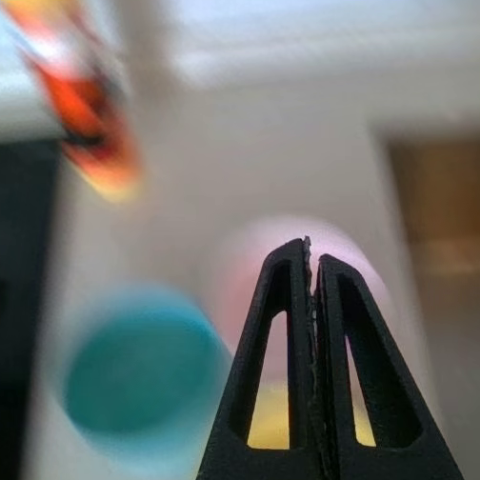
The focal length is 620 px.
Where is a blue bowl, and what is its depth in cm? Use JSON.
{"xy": [141, 374], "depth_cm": 45.3}
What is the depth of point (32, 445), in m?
0.449
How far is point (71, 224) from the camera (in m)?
0.544
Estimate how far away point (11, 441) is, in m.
0.446
